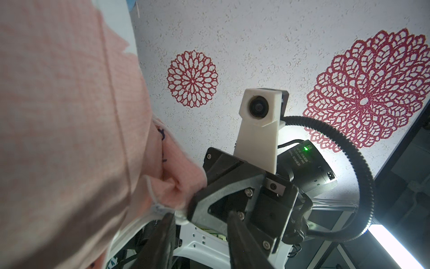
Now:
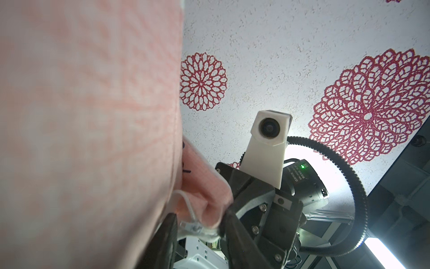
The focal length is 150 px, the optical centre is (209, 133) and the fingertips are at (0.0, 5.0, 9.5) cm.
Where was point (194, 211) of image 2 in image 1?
[154, 194]
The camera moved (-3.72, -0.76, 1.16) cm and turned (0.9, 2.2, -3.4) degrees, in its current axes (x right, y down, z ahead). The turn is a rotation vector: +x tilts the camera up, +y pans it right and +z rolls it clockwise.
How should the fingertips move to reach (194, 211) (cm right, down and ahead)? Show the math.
Match in image 1: (154, 194)
Lens distortion: small
With the camera's turn undone = (154, 194) rotated by (-0.9, -2.2, 3.4) degrees = (143, 194)
Parallax in x = 143 - 194 = -51 px
Pixels from centre = 143 - 209 = -66 px
Depth = (focal length × move right - pixels from centre × move ahead) / parallax = (150 × (-3.72) - (-66) × 1.16) / (-51) = (-558 - (-76.56)) / (-51) = -481.44 / (-51) = 9.4 cm
Right of the camera ≈ -0.9 cm
Down from the camera ≈ 4.6 cm
From the fingertips = (right, down, depth) - fingertips = (-0.9, 4.6, 9.4) - (0.0, 5.0, 9.5) = (-0.9, -0.4, -0.1) cm
Between the fingers? yes
